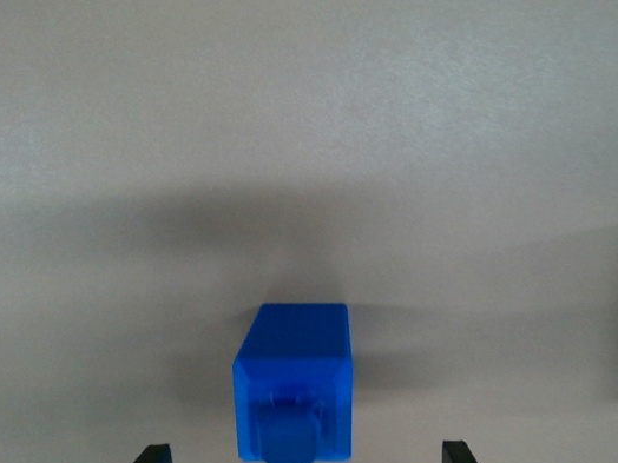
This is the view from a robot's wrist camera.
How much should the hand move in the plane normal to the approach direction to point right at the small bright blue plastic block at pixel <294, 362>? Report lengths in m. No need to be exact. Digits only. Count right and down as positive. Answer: -0.01, -0.02
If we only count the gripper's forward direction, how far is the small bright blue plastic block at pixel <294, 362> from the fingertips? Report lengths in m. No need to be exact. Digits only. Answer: 0.02
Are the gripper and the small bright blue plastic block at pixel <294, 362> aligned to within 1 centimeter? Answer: No
